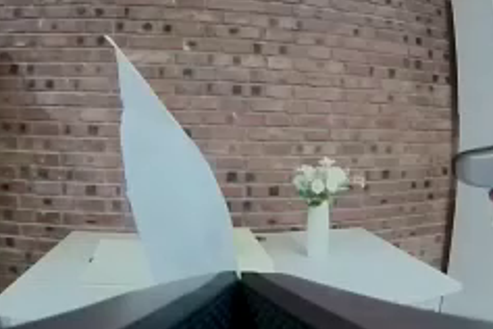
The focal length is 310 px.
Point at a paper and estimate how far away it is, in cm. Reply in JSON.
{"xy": [182, 219], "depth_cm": 12.8}
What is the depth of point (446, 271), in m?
1.46
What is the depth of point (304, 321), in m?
0.07
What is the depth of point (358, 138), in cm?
136.0
